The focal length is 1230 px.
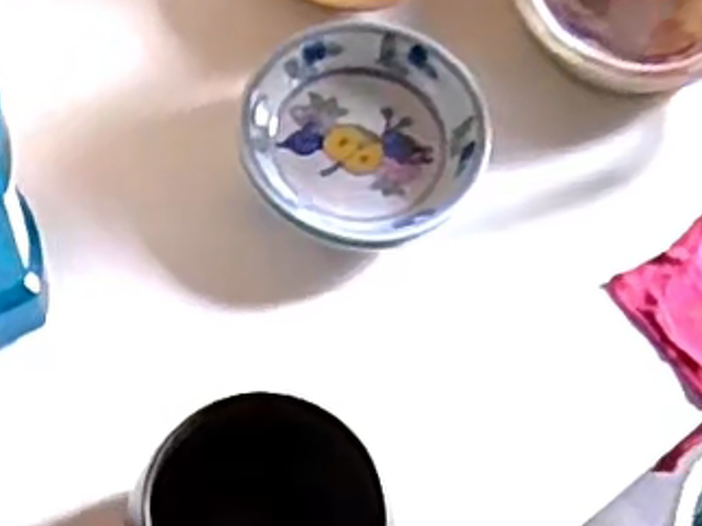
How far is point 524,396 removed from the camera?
0.748m

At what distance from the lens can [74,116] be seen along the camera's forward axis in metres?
0.790

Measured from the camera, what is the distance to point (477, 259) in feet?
2.516

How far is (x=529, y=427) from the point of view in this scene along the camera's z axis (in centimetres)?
74.5

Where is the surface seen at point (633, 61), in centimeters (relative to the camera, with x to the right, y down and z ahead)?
(17.7, -12.5, 80.9)

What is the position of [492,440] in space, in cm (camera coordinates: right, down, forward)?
(8.5, 10.7, 74.4)

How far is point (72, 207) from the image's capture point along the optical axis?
751mm

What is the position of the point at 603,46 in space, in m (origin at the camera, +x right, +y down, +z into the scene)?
(0.155, -0.133, 0.794)

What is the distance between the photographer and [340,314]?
2.443 feet

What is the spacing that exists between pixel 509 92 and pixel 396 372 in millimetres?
200

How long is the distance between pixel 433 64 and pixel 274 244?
0.147 meters

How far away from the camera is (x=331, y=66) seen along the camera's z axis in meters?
0.774

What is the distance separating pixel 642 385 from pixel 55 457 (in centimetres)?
34.9

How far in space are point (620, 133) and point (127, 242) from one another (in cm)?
32.1

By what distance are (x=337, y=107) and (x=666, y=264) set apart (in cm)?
22.3

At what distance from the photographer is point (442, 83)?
768 mm

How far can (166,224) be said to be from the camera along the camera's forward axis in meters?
0.752
